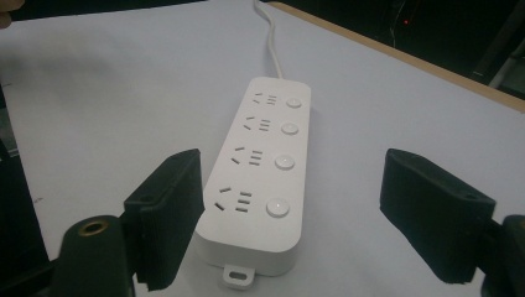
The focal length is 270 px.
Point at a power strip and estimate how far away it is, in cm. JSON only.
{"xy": [250, 223], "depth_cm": 16.3}
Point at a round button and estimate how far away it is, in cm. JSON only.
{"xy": [277, 207], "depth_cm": 17.1}
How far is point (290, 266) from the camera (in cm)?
16.9
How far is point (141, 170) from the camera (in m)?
0.226
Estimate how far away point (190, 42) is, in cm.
43.0
